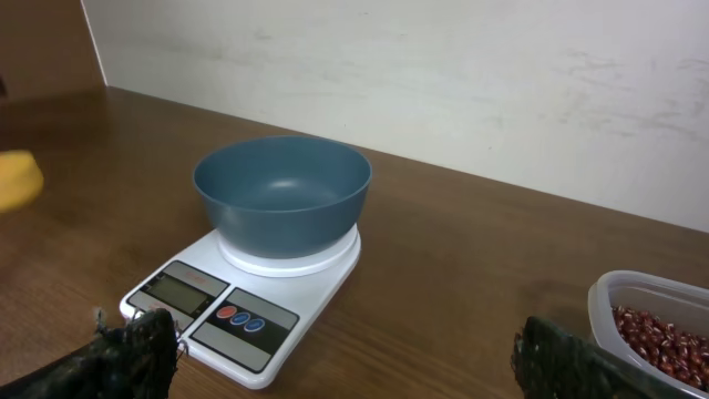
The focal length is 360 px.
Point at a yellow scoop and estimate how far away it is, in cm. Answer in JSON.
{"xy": [20, 175], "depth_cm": 29.5}
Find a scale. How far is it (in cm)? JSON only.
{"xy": [245, 300], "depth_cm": 30.4}
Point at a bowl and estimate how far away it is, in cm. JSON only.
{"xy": [281, 184], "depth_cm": 42.4}
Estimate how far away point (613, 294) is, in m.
0.280
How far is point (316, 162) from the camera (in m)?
0.420
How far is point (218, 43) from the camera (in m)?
0.733
